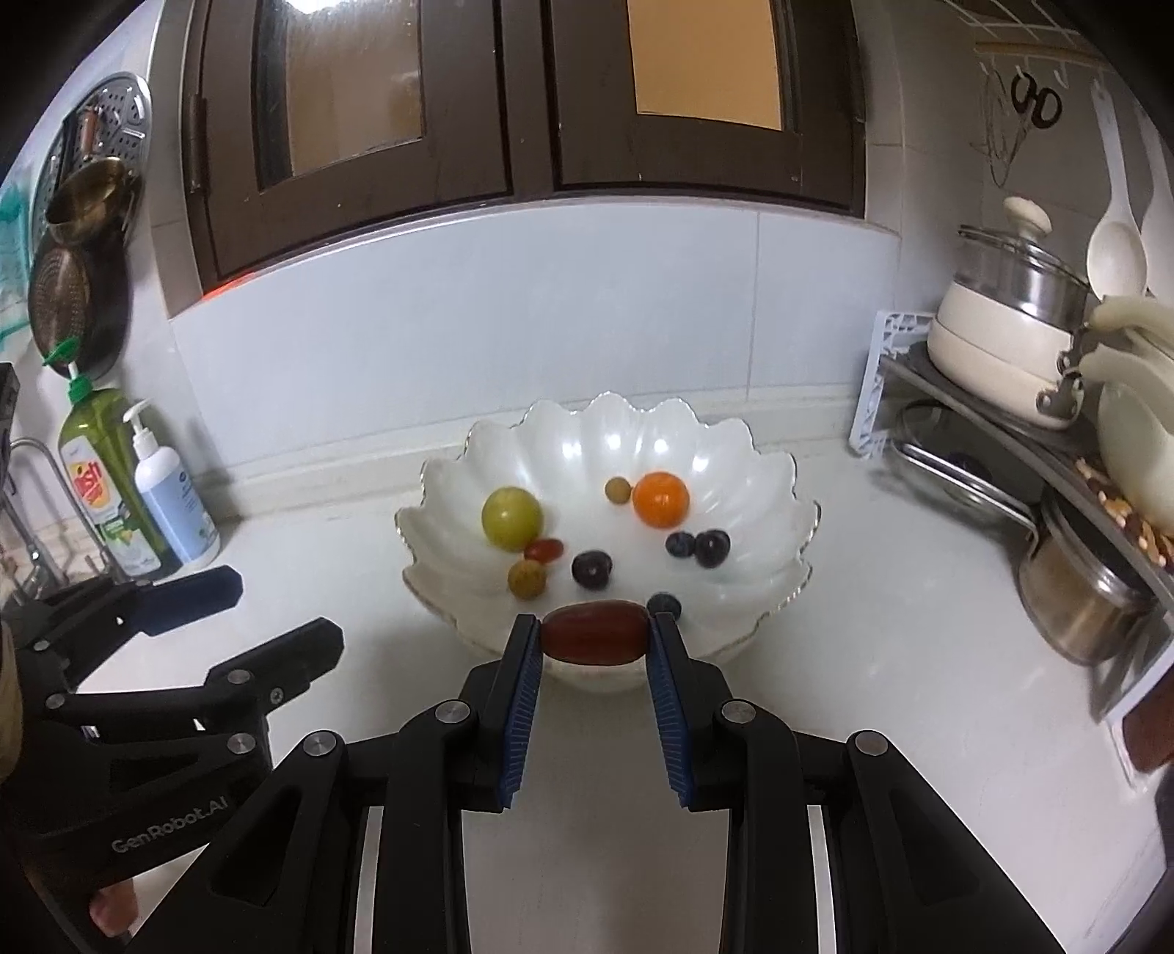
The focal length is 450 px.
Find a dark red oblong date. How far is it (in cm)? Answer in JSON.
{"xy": [595, 632], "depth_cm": 11.5}
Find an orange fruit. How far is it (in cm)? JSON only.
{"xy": [661, 500], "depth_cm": 33.9}
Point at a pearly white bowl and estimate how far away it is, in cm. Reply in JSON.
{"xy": [734, 456], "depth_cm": 35.3}
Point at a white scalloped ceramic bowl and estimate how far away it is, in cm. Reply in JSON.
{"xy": [778, 470], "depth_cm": 31.6}
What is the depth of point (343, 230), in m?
0.332
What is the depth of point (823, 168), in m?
0.347
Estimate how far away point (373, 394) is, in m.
0.379
